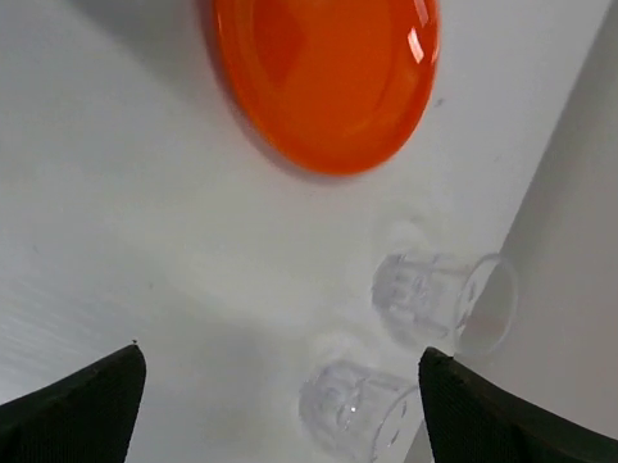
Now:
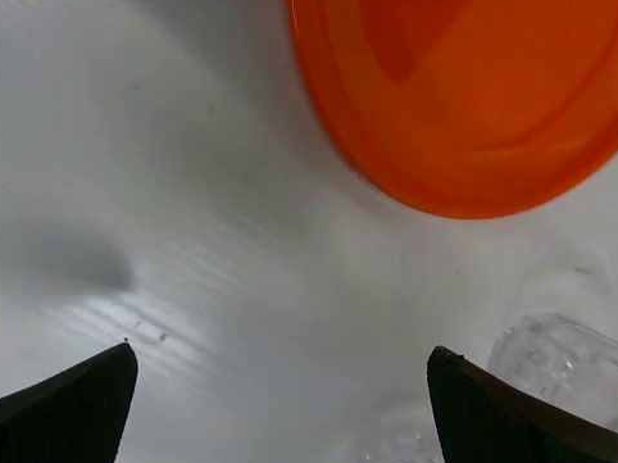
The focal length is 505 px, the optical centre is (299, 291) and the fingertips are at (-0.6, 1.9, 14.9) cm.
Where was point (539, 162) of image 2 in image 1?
[375, 132]
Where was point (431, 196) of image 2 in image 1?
[317, 158]
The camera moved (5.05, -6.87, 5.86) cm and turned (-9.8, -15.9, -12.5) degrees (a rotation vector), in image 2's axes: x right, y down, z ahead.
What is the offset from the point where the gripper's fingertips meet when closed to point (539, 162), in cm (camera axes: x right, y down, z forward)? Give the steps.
Match in image 1: (375, 132)
Lens distortion: small
Without the rotation = (375, 132) rotated by (9.8, 15.9, 12.5) degrees = (591, 50)
Parallax in y = 50 - 162 = -112 px
Pixels from centre = 50 - 291 = -241 px
Depth = (focal length · move down - pixels from centre · move ahead) / parallax = (505 · (-6.87) - (-241) · 5.86) / (-112) = (-3469.35 - (-1412.26)) / (-112) = -2057.09 / (-112) = 18.4 cm
Right of the camera = (x - centre x) · depth / focal length = (539 - 299) · 18.4 / 505 = 8.7 cm
Down from the camera = (y - centre y) · depth / focal length = (162 - 291) · 18.4 / 505 = -4.7 cm
Offset = (right, down, depth) - fingertips = (8.7, -4.7, 18.4) - (-0.6, 1.9, 14.9) = (9.3, -6.6, 3.5) cm
Between the fingers? no
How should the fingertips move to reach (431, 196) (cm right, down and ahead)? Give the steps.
Match in image 1: (317, 158)
Lens distortion: small
Without the rotation = (317, 158) rotated by (9.8, 15.9, 12.5) degrees = (511, 74)
Parallax in y = 74 - 196 = -122 px
Pixels from centre = 74 - 291 = -217 px
Depth = (focal length · move down - pixels from centre · move ahead) / parallax = (505 · (-6.87) - (-217) · 5.86) / (-122) = (-3469.35 - (-1271.62)) / (-122) = -2197.73 / (-122) = 18.0 cm
Right of the camera = (x - centre x) · depth / focal length = (431 - 299) · 18.0 / 505 = 4.7 cm
Down from the camera = (y - centre y) · depth / focal length = (196 - 291) · 18.0 / 505 = -3.4 cm
Offset = (right, down, depth) - fingertips = (4.7, -3.4, 18.0) - (-0.6, 1.9, 14.9) = (5.3, -5.3, 3.1) cm
Between the fingers? no
